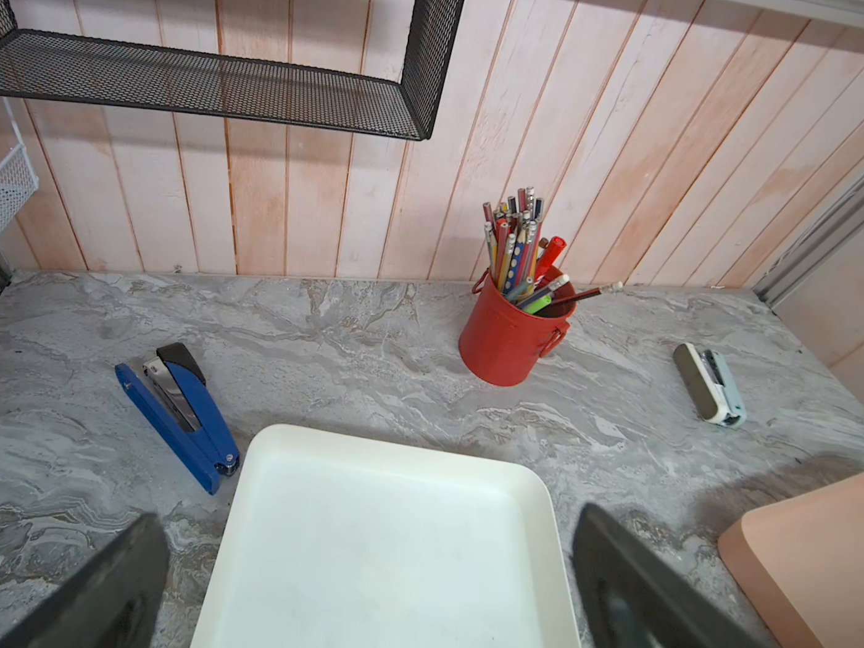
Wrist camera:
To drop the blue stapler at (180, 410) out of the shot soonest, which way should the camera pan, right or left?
right
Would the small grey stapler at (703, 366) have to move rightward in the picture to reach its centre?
no
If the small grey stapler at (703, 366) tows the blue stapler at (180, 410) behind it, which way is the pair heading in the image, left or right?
right
